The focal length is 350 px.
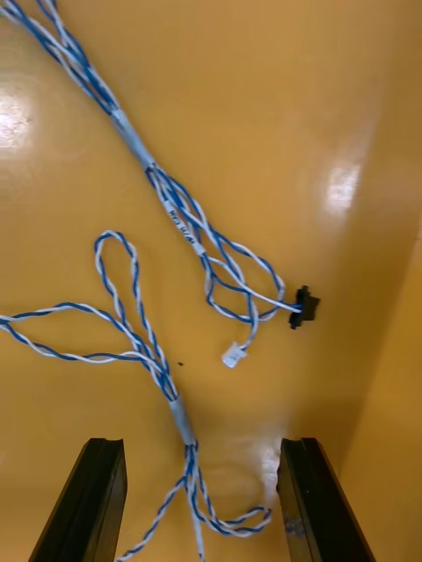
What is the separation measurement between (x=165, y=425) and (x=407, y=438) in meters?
0.097

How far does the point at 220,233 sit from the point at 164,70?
5.3 cm

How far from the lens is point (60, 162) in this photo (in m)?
0.109

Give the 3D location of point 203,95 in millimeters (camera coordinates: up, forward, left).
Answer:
(58, 108, 0)

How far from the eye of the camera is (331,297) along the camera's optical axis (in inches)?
4.87

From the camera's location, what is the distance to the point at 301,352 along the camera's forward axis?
0.421ft

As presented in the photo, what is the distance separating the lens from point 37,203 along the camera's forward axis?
0.112 m

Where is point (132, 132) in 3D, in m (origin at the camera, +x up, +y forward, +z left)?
(0.045, 0.105, 0.022)

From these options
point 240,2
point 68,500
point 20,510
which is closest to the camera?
point 68,500

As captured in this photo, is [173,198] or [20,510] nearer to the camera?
[173,198]

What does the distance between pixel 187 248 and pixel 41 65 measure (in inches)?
2.79

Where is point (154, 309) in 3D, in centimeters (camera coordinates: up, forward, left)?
(-1.0, 12.2, 1.7)

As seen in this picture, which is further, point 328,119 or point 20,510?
point 20,510

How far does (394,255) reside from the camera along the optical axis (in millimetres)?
121

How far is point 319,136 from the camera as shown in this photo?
0.112 m

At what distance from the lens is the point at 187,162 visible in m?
0.111

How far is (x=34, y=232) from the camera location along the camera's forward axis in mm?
113

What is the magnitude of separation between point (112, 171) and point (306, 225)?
67mm

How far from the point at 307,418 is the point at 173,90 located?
126 mm

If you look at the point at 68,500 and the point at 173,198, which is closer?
the point at 68,500

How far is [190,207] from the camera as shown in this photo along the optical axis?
0.375ft

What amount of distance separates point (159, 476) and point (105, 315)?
0.071m

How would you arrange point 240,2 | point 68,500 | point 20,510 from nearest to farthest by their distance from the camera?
point 68,500, point 240,2, point 20,510
